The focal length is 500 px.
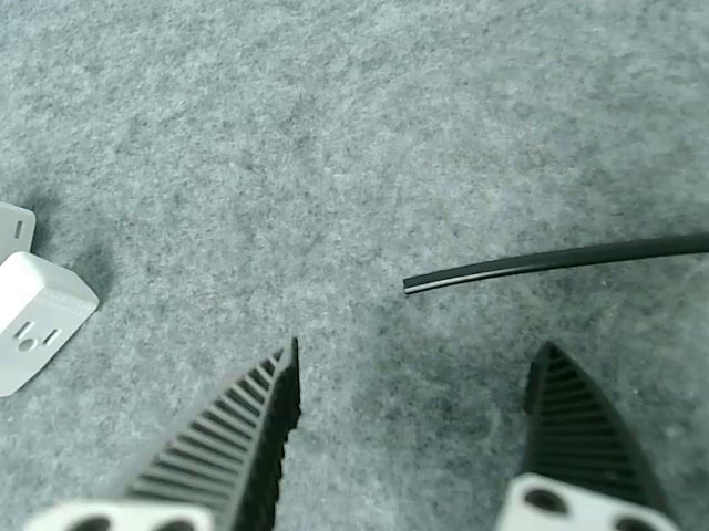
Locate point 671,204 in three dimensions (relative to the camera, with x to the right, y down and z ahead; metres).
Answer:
(0.098, -0.019, 0.153)

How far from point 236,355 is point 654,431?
0.424 feet

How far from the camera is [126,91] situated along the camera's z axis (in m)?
0.226

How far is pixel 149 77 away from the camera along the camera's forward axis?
0.739ft

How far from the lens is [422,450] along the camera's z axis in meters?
0.149

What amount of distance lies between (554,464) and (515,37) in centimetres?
15.8

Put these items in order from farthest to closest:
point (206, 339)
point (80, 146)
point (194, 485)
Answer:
point (80, 146) → point (206, 339) → point (194, 485)

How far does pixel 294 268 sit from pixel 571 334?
0.093m

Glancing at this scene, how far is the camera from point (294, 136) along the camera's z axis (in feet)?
0.639

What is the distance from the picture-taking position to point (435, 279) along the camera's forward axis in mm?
163

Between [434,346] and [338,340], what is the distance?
0.105 feet

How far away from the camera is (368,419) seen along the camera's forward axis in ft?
0.511

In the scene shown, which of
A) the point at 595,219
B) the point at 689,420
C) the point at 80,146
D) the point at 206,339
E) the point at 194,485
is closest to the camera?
the point at 194,485

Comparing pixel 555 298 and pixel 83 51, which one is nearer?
pixel 555 298

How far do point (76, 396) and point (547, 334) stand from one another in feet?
0.549

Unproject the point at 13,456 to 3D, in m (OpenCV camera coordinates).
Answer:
(-0.126, 0.071, 0.185)

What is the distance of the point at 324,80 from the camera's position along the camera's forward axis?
0.199 metres

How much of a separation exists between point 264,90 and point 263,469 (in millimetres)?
161

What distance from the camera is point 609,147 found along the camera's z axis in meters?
0.163

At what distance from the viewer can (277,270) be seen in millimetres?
180

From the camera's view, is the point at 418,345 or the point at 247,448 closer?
the point at 247,448

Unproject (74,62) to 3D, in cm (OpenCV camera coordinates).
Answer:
(-13.4, -9.8, 24.1)

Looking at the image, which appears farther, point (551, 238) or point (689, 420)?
point (551, 238)
